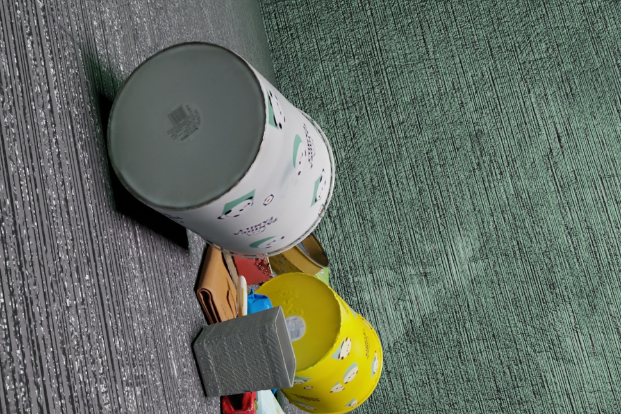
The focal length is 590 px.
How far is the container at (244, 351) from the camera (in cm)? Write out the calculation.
Edge pixels: (197, 369), (292, 344)
True size ≈ 12.9 cm
Size in pixels = √((292 - 197)² + (369 - 344)²) = 98 px
Distance = focal length × true size / size in pixels = 590 × 12.9 / 98 = 77.7 cm
